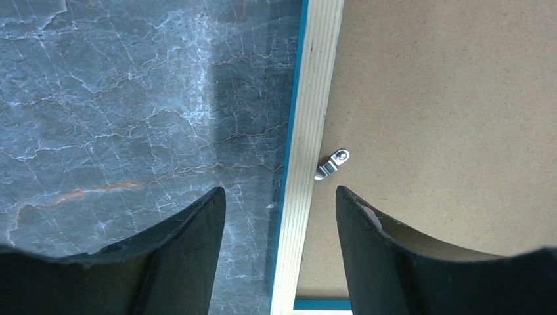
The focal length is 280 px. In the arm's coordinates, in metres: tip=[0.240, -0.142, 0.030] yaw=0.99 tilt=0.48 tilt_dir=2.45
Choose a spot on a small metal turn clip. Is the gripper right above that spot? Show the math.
Small metal turn clip: pixel (328, 168)
Spot straight below the gripper: (277, 174)
Offset right in the picture ≈ 0.030 m
Offset up in the picture ≈ 0.003 m
Picture right, in the arm's axes = (cos(yaw), sin(yaw)) = (cos(0.99), sin(0.99)) = (0.549, 0.836)
Picture up, in the arm's axes = (-sin(yaw), cos(yaw)) = (-0.836, 0.549)
Move = offset right * picture right + offset up * picture up = 0.030 * (0.549, 0.836) + 0.003 * (-0.836, 0.549) = (0.014, 0.027) m
New position = tip + move = (0.240, -0.142) + (0.014, 0.027) = (0.254, -0.115) m
Length of the move = sqrt(0.014^2 + 0.027^2) = 0.030 m
Lined up (within 0.02 m)? 0.030 >= 0.02, so no
